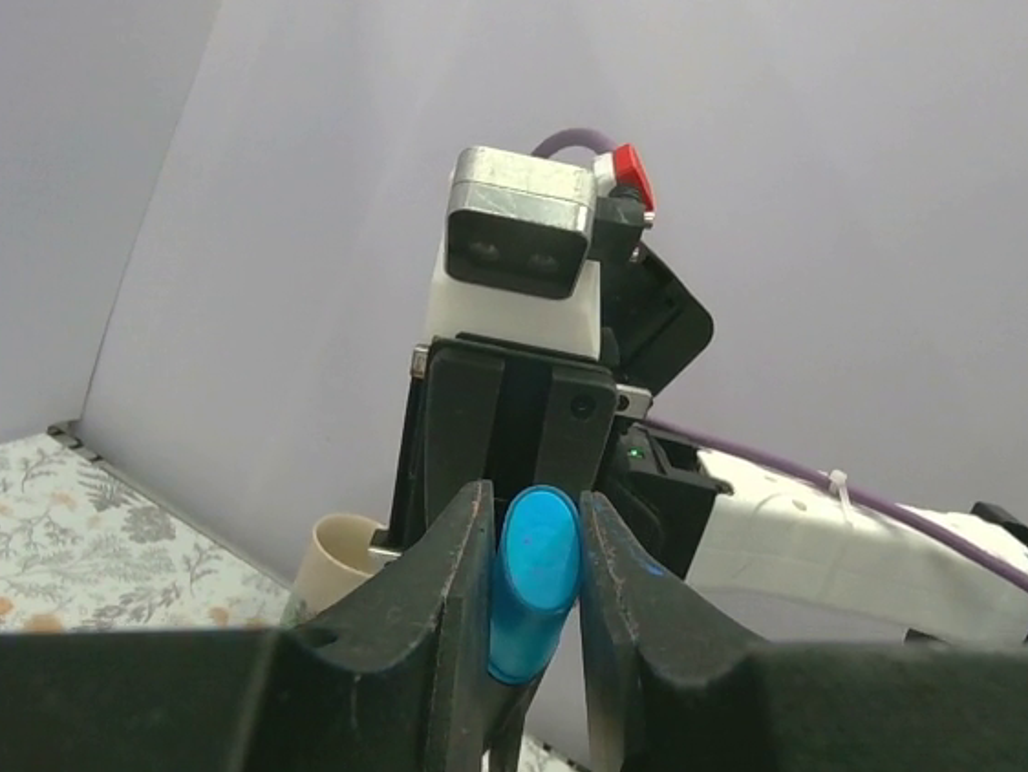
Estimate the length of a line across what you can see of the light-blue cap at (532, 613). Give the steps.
Physical span ≈ 3.6 cm
Edges: (526, 686), (544, 485)
Apparent span = √((544 - 526)² + (686 - 485)²) = 202 px
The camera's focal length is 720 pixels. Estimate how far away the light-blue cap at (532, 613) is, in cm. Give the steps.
Distance = focal length × physical span / apparent span = 720 × 3.6 / 202 = 12.8 cm
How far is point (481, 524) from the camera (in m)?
0.12
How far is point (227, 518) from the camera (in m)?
0.75
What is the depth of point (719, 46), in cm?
59.5
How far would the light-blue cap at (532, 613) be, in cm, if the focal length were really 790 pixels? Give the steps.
Distance = focal length × physical span / apparent span = 790 × 3.6 / 202 = 14.1 cm
